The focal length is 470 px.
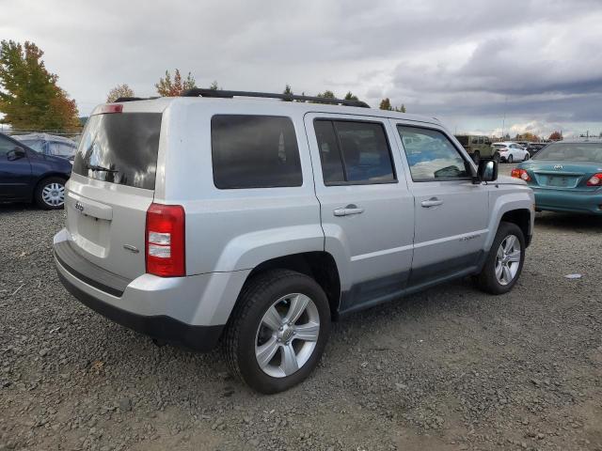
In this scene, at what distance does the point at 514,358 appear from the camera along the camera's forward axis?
138 inches

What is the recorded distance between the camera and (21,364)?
325 centimetres

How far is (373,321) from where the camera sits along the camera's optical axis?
4129mm

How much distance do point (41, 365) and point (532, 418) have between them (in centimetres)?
321

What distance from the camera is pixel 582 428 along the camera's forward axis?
8.86ft

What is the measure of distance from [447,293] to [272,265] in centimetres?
258

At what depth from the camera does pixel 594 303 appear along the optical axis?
4633mm

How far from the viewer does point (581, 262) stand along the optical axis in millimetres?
6023

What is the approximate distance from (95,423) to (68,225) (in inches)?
55.3

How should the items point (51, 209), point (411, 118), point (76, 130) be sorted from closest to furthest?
1. point (411, 118)
2. point (51, 209)
3. point (76, 130)

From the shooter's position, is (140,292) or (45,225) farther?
(45,225)

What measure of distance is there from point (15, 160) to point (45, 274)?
459 cm

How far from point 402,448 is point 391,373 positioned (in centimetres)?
77

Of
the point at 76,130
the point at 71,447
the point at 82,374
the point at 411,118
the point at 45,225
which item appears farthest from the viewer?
the point at 76,130

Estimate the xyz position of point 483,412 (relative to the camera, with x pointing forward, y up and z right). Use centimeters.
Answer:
(285, -114, 110)

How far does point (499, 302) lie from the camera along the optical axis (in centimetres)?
466

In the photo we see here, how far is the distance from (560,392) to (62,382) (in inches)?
128

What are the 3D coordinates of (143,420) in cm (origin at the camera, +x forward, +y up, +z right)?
(273, -114, -92)

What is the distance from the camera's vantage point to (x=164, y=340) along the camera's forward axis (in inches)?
103

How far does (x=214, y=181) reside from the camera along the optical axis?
261 centimetres

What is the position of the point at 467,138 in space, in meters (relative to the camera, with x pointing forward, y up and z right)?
(36.56, 6.78, 12.94)

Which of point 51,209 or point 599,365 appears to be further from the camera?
point 51,209

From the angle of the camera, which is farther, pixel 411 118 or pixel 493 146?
pixel 493 146
